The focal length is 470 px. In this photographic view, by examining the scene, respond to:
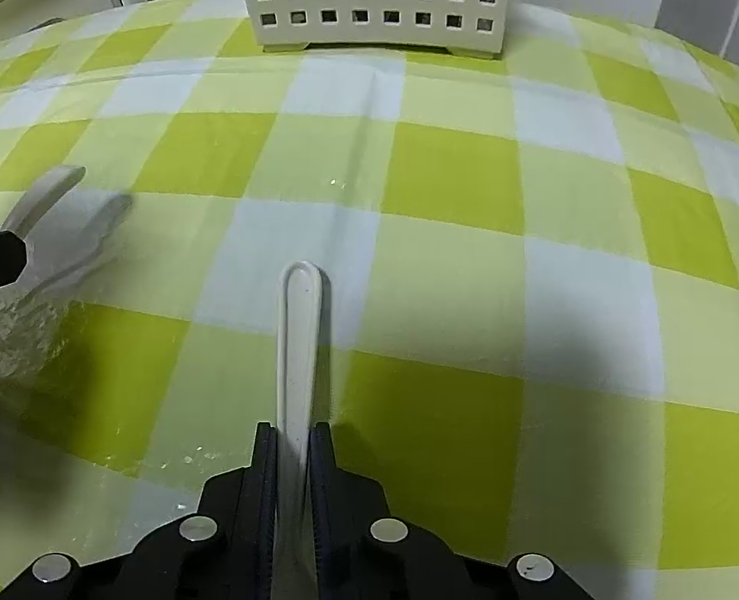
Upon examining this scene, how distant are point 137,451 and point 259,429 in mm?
51

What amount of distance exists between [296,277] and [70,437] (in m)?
0.098

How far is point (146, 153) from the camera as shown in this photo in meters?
0.200

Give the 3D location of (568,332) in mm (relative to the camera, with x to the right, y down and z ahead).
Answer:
(69, 10, 152)

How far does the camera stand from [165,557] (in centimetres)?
6.2

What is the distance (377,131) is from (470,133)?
43 millimetres

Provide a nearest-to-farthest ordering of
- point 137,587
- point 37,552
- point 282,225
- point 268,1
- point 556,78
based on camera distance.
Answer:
point 137,587
point 37,552
point 282,225
point 268,1
point 556,78

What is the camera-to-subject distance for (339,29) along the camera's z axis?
22.8 cm

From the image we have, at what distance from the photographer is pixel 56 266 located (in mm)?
167

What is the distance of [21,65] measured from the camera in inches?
10.94

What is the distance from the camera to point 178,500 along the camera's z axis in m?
0.122

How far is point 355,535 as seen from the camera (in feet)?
0.254

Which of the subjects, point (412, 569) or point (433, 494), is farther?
point (433, 494)

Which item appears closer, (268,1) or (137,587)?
(137,587)

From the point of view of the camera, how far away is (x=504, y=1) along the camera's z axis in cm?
20.2

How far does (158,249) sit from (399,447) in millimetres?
117

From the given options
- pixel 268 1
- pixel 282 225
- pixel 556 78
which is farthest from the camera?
pixel 556 78

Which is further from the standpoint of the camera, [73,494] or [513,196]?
[513,196]

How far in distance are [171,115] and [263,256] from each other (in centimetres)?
11.2

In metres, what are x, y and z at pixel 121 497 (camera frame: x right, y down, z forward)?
(-0.076, 0.062, 0.121)

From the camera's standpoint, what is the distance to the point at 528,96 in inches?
8.64

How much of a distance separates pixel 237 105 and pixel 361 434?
0.172 meters

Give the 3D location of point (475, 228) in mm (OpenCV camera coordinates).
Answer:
(41, -27, 174)
